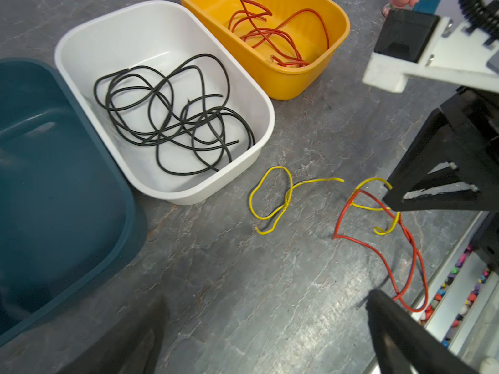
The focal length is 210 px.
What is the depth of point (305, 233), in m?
0.259
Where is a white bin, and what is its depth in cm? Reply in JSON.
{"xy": [153, 34], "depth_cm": 29.7}
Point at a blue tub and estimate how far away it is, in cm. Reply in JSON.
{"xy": [53, 223], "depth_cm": 22.9}
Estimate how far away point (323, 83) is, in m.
0.346
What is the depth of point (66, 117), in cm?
27.0
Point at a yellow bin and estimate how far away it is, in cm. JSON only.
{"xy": [283, 82], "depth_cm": 27.8}
